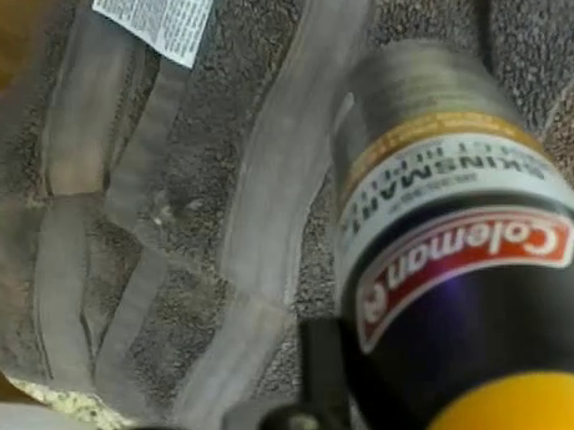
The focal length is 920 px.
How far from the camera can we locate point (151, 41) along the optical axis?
422 millimetres

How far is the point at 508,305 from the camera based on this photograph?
13.5cm

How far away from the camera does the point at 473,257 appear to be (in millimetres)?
145

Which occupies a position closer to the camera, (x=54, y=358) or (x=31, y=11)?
(x=54, y=358)

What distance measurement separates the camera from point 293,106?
0.40 meters

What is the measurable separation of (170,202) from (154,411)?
0.16 m

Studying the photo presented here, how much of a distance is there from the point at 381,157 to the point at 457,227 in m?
0.04

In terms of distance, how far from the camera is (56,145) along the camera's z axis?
436 mm

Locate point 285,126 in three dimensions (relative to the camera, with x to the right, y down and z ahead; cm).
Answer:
(-0.1, -3.8, 39.6)

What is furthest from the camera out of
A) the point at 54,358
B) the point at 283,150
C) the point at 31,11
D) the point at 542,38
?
the point at 31,11

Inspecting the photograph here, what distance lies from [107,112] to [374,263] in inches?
11.69

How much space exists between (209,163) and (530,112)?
0.455ft

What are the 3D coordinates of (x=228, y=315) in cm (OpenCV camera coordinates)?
(-3.0, 5.3, 48.0)

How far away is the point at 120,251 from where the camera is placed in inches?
19.50

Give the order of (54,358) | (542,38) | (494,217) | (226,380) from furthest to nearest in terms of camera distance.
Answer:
(54,358) → (226,380) → (542,38) → (494,217)

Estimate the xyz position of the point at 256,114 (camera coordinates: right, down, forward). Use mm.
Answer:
(-13, -44, 402)

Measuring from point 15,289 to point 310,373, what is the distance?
425mm

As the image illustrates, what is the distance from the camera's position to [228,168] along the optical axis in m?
0.40

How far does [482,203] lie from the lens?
0.15m

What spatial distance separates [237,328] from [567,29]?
0.23 m

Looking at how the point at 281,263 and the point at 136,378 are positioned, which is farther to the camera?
the point at 136,378

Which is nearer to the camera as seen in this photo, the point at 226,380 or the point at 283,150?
the point at 283,150

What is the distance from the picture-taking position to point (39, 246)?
1.701ft
